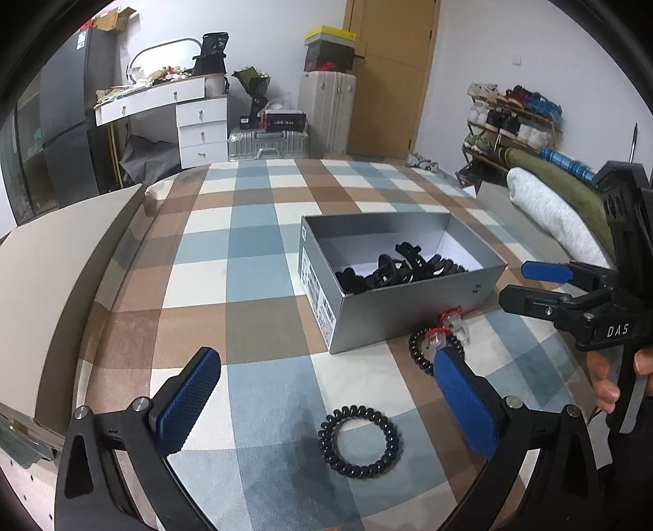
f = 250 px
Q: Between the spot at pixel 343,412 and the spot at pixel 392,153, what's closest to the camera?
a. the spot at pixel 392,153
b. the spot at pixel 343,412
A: b
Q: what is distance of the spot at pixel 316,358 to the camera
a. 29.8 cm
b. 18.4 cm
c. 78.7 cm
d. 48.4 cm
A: b
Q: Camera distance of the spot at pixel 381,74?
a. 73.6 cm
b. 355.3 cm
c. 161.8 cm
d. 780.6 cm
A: c
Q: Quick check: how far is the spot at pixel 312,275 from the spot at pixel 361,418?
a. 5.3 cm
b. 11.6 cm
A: b
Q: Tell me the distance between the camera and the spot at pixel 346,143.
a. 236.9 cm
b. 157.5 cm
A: b
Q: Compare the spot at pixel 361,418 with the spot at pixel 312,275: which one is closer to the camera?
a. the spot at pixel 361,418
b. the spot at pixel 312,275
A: a
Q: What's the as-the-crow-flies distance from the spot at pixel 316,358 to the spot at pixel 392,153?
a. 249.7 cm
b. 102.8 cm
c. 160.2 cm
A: a
